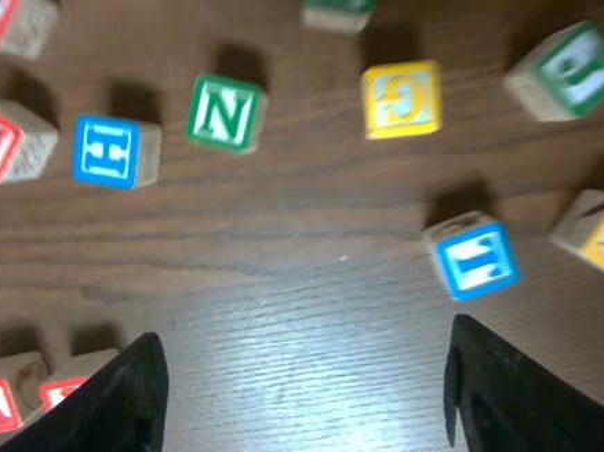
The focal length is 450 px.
Question: If the blue block near (475, 254) is your reference, is the green block near (230, 102) up or down in this image? Format: JSON
Answer: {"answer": "up"}

Question: Is the blue block near (475, 254) too wide for a 64 millimetres grip? Format: JSON
Answer: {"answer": false}

Question: The blue block near (475, 254) is where the green block near (230, 102) has to end up. Which way does it move, left or right? Format: JSON
Answer: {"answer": "right"}

